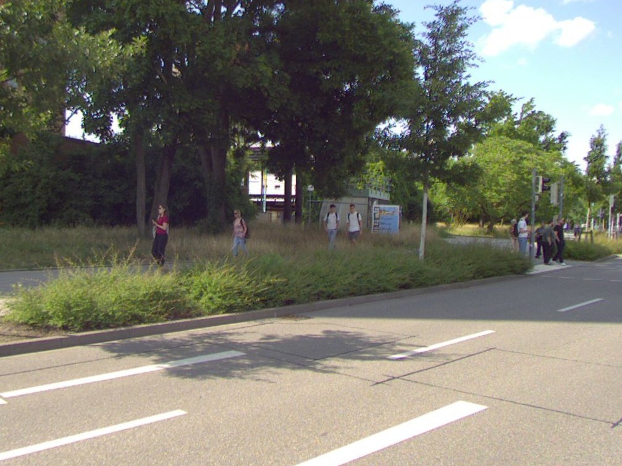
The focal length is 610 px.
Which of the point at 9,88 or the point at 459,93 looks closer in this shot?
the point at 9,88

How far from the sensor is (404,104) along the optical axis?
658 inches

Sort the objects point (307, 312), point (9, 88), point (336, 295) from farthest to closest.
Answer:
point (336, 295) → point (307, 312) → point (9, 88)

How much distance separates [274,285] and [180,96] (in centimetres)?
756

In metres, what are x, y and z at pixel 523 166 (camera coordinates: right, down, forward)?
(16.51, -5.10, 51.51)

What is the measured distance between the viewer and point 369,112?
64.4ft

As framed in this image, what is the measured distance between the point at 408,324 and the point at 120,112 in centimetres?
1200

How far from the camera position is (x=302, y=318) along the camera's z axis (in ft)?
33.2

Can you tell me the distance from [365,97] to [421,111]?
171 inches

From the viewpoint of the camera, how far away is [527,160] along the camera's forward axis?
50908mm

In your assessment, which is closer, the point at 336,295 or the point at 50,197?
the point at 336,295

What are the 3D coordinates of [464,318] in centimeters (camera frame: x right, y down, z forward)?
(244, 133, 1045)

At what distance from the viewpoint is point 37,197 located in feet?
85.1

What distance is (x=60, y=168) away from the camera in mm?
29332

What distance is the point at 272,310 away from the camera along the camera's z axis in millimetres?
10235

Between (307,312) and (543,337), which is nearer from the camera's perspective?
(543,337)

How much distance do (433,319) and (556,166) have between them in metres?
44.2

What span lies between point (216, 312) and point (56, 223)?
16.5 meters

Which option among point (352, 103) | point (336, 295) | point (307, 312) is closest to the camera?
point (307, 312)

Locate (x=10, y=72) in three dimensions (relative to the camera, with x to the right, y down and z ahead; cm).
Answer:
(-364, -188, 699)

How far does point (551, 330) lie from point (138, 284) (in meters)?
6.07

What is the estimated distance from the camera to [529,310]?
1166 centimetres

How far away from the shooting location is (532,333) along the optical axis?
916 centimetres
